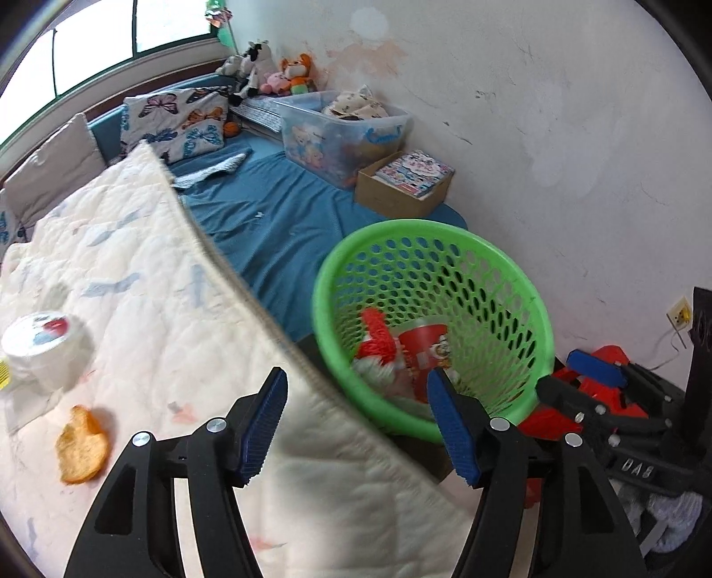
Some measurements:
If you measured from the camera, would point (261, 356) or point (378, 286) be closer?
It looks like point (261, 356) is nearer.
If you measured from the camera, would point (345, 75) or point (139, 410) be closer?
It looks like point (139, 410) is nearer.
If you measured from the camera, would point (351, 489) or point (228, 381) be closer?
It looks like point (351, 489) is nearer.
Point (378, 286) and point (261, 356): distance?
I get 9.6 inches.
